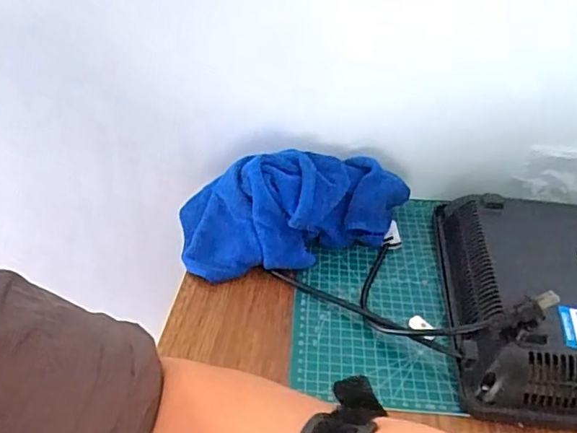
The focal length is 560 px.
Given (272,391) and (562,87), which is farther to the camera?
(562,87)

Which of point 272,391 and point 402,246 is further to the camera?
point 402,246

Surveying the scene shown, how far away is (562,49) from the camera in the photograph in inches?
18.81

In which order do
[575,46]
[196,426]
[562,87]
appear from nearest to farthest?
[196,426]
[575,46]
[562,87]

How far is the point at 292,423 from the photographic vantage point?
0.297m

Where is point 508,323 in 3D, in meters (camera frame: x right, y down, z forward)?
(0.179, 0.087, 0.452)

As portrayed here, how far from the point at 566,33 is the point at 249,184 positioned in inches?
12.21

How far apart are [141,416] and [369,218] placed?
0.339m

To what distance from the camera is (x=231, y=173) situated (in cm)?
58.3

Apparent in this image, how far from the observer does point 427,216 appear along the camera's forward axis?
2.153 ft

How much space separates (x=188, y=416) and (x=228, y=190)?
0.297 meters

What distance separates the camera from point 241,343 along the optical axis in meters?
0.502

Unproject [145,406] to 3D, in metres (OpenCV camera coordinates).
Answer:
(-0.083, 0.110, 0.325)

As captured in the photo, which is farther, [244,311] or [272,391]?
[244,311]

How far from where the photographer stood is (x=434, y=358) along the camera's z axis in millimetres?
483

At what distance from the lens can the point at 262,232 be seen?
562mm

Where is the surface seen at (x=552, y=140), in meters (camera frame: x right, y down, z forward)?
(0.291, -0.084, 0.613)

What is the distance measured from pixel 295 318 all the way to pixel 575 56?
1.124ft

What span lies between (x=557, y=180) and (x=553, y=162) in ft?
0.094

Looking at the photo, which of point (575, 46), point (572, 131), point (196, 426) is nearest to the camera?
point (196, 426)

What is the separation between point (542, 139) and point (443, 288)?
0.203 metres

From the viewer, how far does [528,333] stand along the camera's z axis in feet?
1.452

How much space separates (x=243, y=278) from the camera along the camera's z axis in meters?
0.564
